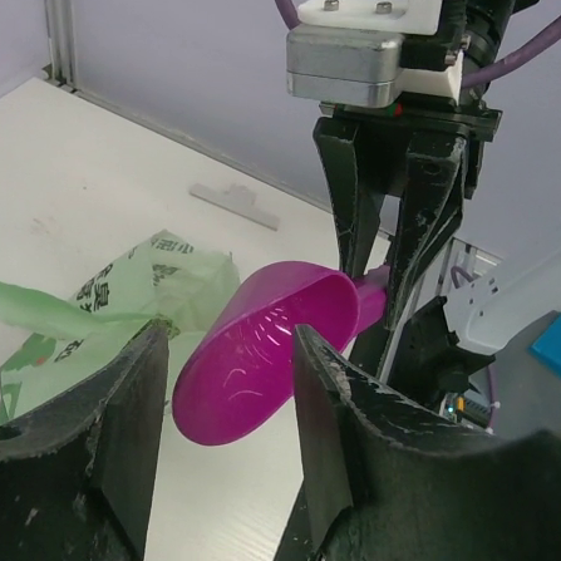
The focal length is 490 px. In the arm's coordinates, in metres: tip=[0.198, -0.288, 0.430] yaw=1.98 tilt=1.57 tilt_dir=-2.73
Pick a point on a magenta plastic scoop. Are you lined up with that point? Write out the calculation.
Magenta plastic scoop: pixel (236, 379)
Where the gripper would land if it went straight down: (211, 387)
Offset right in the image: about 0.011 m
Offset up in the image: about 0.010 m
Image right, in the arm's axes = (cos(yaw), sin(yaw)) = (cos(1.98), sin(1.98)) = (-0.398, 0.917)
Image up, in the arm's axes = (-sin(yaw), cos(yaw)) = (-0.917, -0.398)
Move = offset right * image right + offset up * image up = 0.011 * (-0.398, 0.917) + 0.010 * (-0.917, -0.398) = (-0.014, 0.006) m
New position = tip + move = (0.198, -0.288) + (-0.014, 0.006) = (0.184, -0.282) m
Distance to move = sqrt((-0.014)^2 + 0.006^2) = 0.015 m
Lined up (within 0.02 m)? 0.015 < 0.02, so yes
